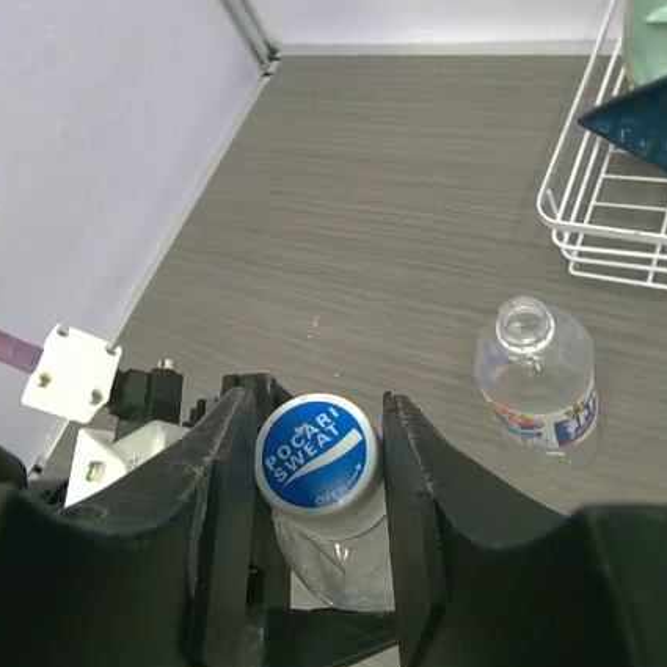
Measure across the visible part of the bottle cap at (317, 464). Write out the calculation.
Physical size ≈ 3.1 cm
Edges: (312, 394), (323, 536)
Size in pixels = √((323 − 312)² + (536 − 394)²) = 142 px
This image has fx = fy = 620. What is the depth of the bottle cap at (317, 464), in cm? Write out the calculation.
Depth = focal length × physical size ÷ size in pixels = 620 × 3.1 ÷ 142 = 13.5 cm
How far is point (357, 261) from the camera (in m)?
0.64
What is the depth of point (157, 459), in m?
0.10
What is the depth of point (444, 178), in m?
0.64
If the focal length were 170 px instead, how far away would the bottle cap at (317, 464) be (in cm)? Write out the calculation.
Depth = focal length × physical size ÷ size in pixels = 170 × 3.1 ÷ 142 = 3.7 cm
